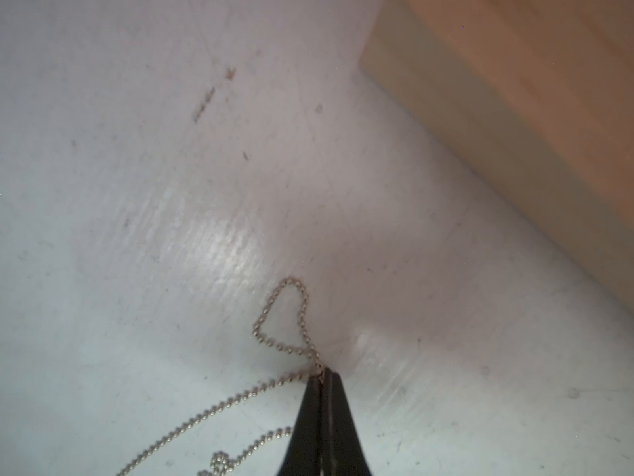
Between the point at (147, 336) and the point at (314, 76), which is nearer the lens?
The point at (314, 76).

Length of the straight line joining the point at (13, 257) and the point at (209, 269)?
6 cm.

What's the camera depth reading for the point at (307, 315)?
9 cm.

In this picture, how far from the camera is the point at (209, 269)?
9 cm.

the depth at the point at (275, 125)?
8 cm.

At what distance from the camera does the point at (63, 89) appear?
8 cm.

